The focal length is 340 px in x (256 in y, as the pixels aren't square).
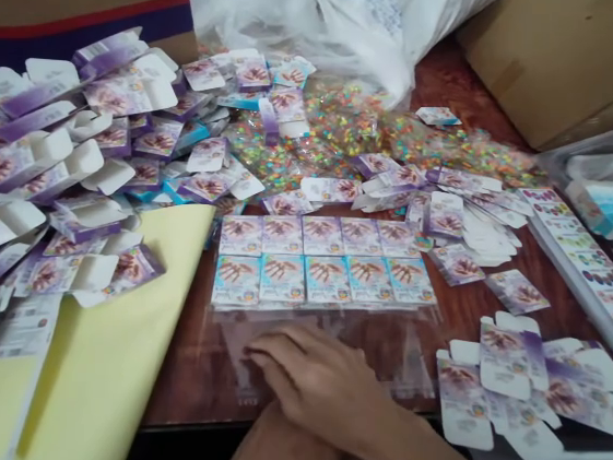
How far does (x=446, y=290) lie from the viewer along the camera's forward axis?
41.7 centimetres

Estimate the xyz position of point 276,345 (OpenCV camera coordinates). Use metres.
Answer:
(-0.024, 0.118, 0.283)

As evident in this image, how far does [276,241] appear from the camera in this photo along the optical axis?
13.71 inches

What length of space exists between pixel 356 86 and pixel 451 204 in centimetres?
27.7

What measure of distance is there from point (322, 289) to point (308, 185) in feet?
0.58

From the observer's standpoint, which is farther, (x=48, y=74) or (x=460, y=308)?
(x=460, y=308)

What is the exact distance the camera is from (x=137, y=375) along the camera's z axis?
280 millimetres

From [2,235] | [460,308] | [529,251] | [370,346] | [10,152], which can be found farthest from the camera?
[529,251]

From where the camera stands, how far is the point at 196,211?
1.128 feet

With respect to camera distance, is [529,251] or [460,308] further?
[529,251]

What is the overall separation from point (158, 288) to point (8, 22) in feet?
1.07

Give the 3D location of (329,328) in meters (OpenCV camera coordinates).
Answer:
(0.022, 0.131, 0.370)

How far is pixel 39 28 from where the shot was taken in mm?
263

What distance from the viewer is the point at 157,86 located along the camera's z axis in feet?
1.05

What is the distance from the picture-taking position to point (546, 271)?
1.531ft

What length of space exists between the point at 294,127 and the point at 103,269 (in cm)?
30.9

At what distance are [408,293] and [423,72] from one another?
653 mm

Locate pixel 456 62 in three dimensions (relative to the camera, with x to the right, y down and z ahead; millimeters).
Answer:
(345, -512, 760)

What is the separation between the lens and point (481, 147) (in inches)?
22.13

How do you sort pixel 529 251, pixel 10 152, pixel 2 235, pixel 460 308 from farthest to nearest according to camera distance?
pixel 529 251 → pixel 460 308 → pixel 2 235 → pixel 10 152

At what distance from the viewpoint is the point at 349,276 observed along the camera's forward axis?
13.52 inches

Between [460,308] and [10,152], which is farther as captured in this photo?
[460,308]

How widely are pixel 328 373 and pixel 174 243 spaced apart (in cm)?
19.4
